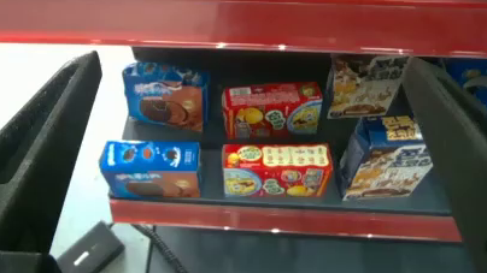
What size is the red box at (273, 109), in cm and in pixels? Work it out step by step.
Physical size ≈ 15.1 cm
Edges: (223, 112), (320, 108)
Size in pixels = √((320 − 223)² + (112 − 108)²) = 97 px
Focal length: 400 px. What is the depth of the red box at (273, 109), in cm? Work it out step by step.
Depth = focal length × physical size / size in pixels = 400 × 15.1 / 97 = 62.3 cm
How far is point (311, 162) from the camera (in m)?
0.54
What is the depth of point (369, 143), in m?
0.49
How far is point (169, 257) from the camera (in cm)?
93.7
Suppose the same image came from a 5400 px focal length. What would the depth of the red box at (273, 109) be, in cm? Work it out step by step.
Depth = focal length × physical size / size in pixels = 5400 × 15.1 / 97 = 840.6 cm
